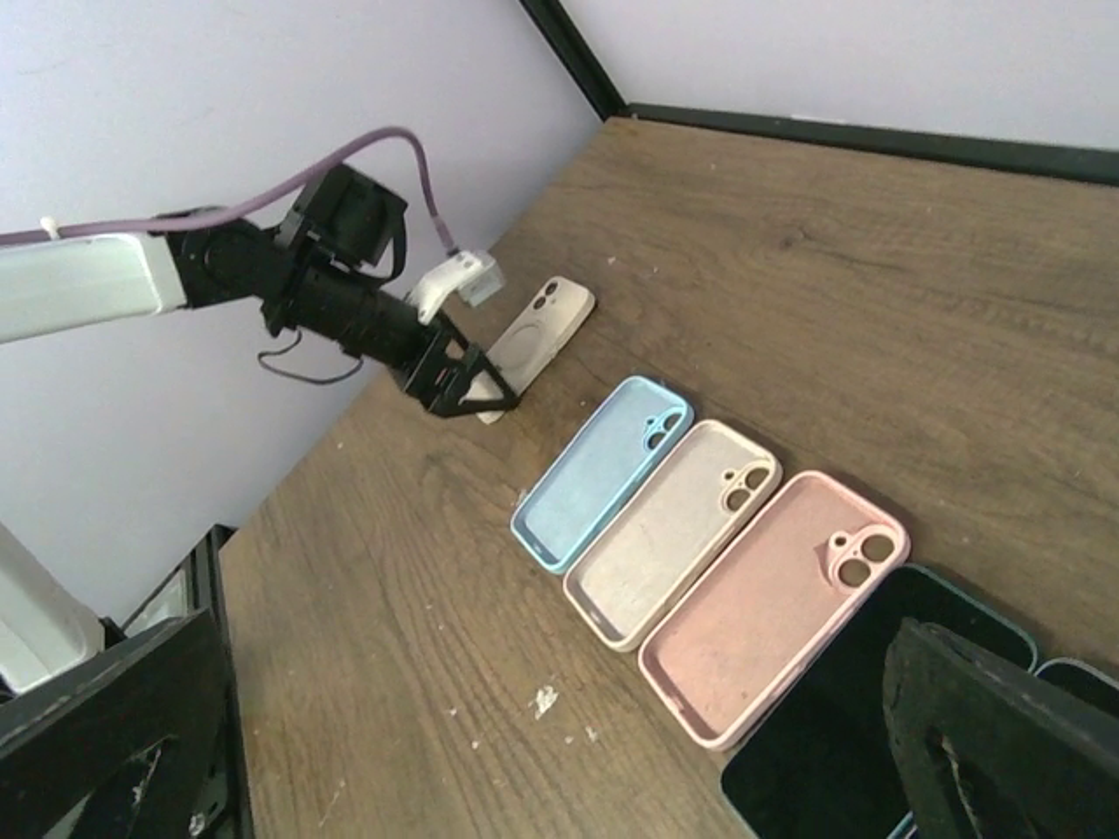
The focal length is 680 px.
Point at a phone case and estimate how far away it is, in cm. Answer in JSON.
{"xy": [712, 481], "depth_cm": 43.5}
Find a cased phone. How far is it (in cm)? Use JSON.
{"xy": [534, 339], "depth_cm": 63.5}
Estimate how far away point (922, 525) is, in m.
0.345
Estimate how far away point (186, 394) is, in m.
0.787
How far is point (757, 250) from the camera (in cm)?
53.1
